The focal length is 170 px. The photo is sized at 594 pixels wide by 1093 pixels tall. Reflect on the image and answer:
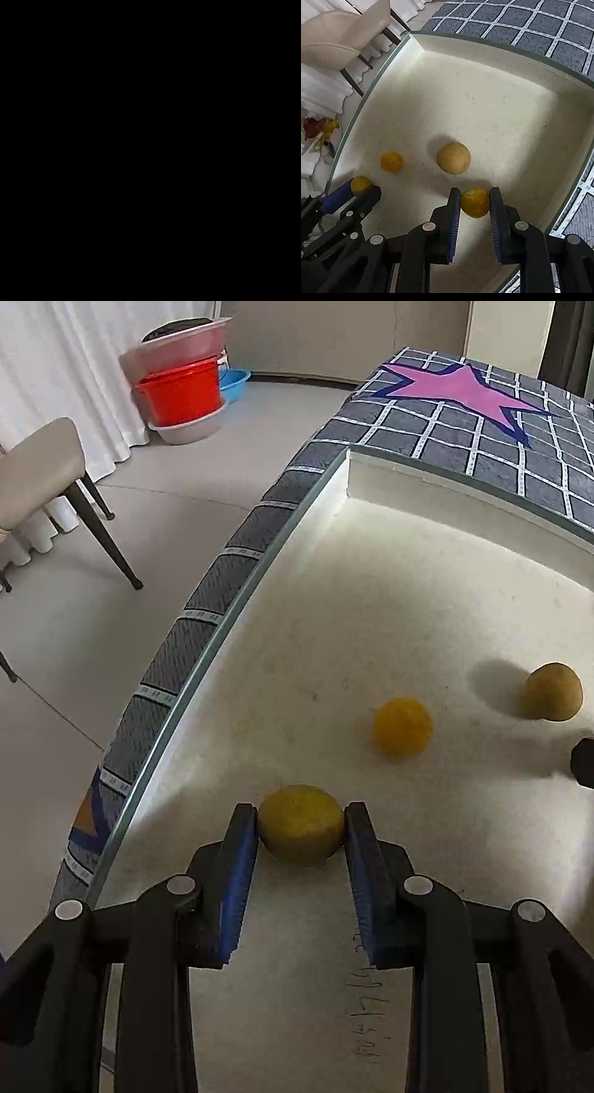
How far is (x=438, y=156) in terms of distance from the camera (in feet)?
0.43

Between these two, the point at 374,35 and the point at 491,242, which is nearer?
the point at 491,242

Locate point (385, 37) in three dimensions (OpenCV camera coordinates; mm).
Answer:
(-534, -866, 1148)

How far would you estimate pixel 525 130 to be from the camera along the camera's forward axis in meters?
0.12

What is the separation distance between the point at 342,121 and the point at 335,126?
0.07m

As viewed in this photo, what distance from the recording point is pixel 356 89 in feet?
3.15

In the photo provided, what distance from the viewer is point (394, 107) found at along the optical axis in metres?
0.19

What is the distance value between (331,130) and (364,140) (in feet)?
4.49

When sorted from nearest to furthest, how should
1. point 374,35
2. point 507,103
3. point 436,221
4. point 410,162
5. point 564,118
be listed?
point 436,221 → point 564,118 → point 507,103 → point 410,162 → point 374,35

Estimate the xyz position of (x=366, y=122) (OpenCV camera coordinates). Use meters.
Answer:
(-0.097, -0.028, 0.189)

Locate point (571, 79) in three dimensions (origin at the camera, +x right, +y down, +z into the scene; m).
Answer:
(0.085, -0.049, 0.094)

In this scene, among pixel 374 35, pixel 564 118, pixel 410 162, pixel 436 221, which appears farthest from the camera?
pixel 374 35

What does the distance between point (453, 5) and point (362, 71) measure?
4.444 feet

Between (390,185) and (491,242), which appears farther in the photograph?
(390,185)

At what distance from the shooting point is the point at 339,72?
1118 mm

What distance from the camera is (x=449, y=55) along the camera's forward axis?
6.83 inches

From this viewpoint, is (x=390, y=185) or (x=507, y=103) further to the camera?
(x=390, y=185)

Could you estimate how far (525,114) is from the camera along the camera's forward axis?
0.416 feet

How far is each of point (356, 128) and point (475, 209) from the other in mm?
158

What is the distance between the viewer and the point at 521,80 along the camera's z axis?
0.13m

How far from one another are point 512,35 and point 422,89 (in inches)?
4.49

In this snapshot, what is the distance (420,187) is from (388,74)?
5.07 inches

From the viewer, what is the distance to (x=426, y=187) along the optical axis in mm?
150
